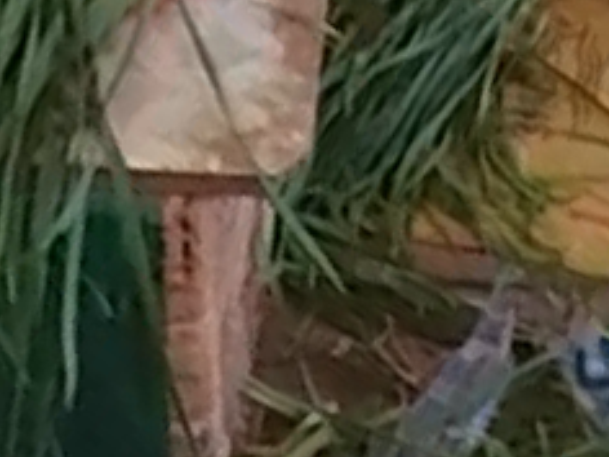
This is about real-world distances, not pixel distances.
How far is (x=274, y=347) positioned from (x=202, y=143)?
0.309 m

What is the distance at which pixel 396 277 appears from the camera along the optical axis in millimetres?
1258

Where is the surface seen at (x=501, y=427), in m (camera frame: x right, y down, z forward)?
(0.144, 0.146, 1.104)

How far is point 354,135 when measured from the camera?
1.362 metres

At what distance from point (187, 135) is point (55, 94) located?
80 mm

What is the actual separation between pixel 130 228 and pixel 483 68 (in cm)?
65.5

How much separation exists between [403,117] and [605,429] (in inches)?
15.74

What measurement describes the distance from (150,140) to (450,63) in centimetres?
58.6

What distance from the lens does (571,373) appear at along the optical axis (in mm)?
1148

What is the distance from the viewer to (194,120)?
3.098 feet

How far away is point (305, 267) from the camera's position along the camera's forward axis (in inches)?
49.56

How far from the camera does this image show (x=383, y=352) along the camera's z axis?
1212 millimetres

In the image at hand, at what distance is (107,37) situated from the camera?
1.003 metres

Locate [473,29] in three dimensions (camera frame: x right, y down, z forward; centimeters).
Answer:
(16.7, -19.6, 151.2)

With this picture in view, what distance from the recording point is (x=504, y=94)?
1.476 m

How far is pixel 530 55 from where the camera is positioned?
1519 millimetres

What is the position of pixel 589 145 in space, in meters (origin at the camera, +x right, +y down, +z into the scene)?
(0.272, -0.081, 1.446)
